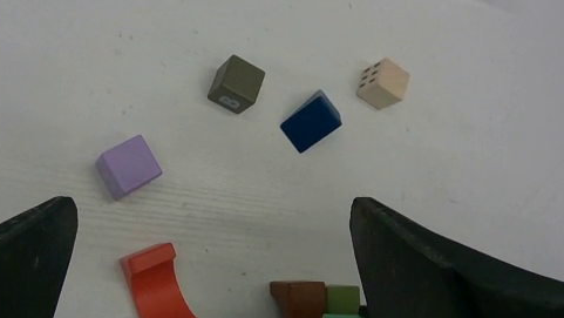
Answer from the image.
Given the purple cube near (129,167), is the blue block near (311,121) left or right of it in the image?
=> right
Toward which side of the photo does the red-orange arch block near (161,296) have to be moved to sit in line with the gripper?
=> right
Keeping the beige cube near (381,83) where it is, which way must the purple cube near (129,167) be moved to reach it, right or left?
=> right
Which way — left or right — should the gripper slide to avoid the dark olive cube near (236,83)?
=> left
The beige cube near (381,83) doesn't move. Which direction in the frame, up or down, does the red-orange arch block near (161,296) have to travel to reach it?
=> up
